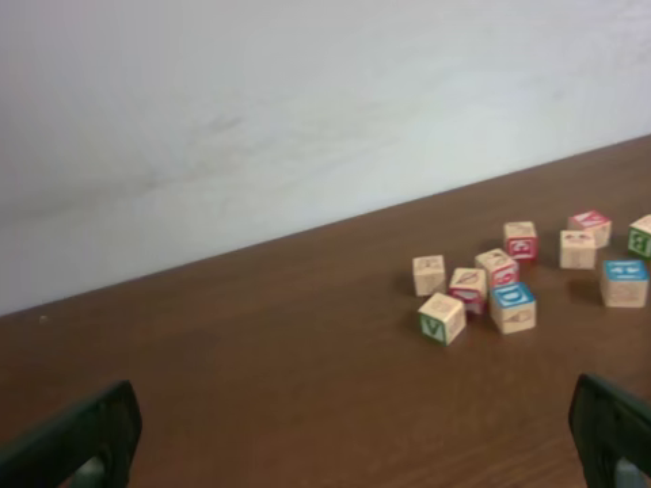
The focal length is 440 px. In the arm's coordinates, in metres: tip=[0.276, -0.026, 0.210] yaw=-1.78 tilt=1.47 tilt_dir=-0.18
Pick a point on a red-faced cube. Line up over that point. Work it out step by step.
Red-faced cube: pixel (521, 235)
Going straight down, the gripper lands: below the image
Gap right in the image ~ 0.136 m
Gap up in the image ~ 0.337 m
Image right, in the arm's axes = (cos(yaw), sin(yaw)) = (cos(-1.78), sin(-1.78)) = (-0.208, -0.978)
Image up, in the arm's axes = (-sin(yaw), cos(yaw)) = (0.978, -0.208)
Move = gap right * image right + gap up * image up = 0.136 * (-0.208, -0.978) + 0.337 * (0.978, -0.208) = (0.301, -0.203) m
Goal = tip + move = (0.276, -0.026) + (0.301, -0.203) = (0.577, -0.229) m
Distance to move = sqrt(0.301**2 + (-0.203)**2) = 0.363 m
Lined up before moving (within 0.02 m)? 0.363 >= 0.02, so no
